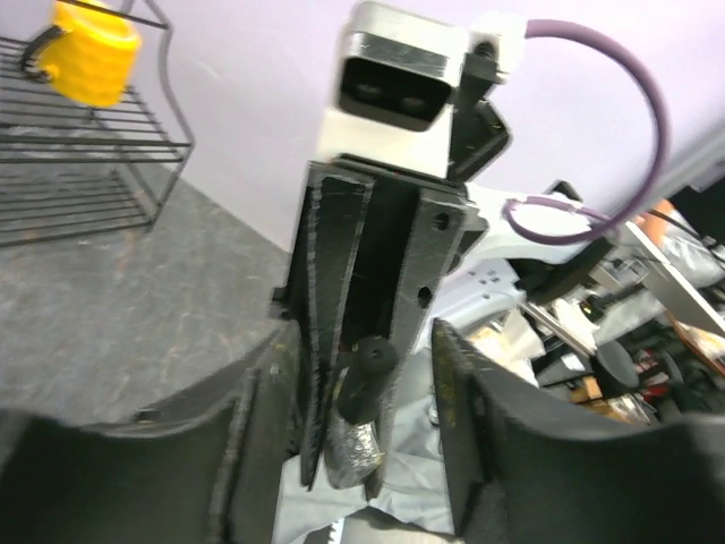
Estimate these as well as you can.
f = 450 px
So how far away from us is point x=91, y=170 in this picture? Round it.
Point x=91, y=170 lies at roughly 64 centimeters from the camera.
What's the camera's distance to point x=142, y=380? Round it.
The z-distance from the camera to point x=142, y=380 is 50 centimeters.
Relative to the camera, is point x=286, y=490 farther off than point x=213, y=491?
yes
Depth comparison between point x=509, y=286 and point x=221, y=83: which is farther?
Depth comparison of point x=509, y=286 and point x=221, y=83: the farther is point x=221, y=83.
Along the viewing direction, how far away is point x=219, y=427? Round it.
Measured from the camera, point x=219, y=427 is 7 centimeters away.
